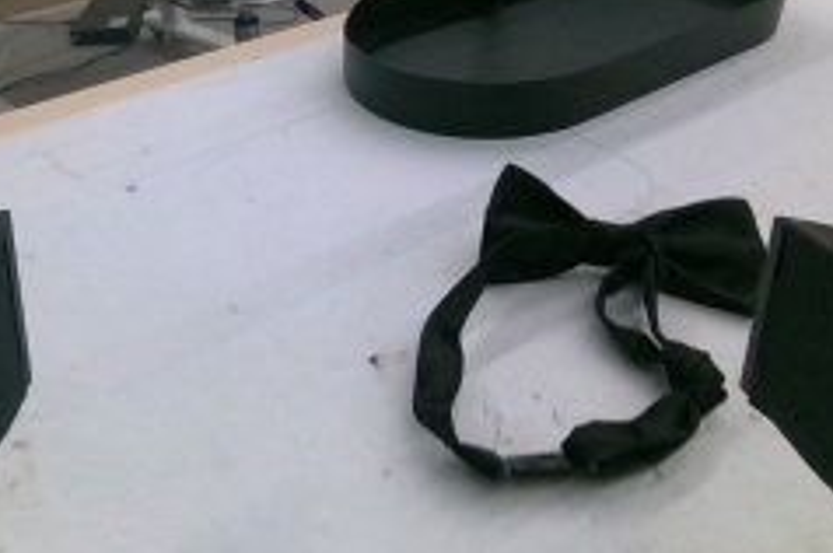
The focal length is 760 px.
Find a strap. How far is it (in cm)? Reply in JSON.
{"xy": [687, 253], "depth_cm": 26.5}
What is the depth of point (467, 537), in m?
0.199
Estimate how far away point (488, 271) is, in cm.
27.0
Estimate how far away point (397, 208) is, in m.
0.326
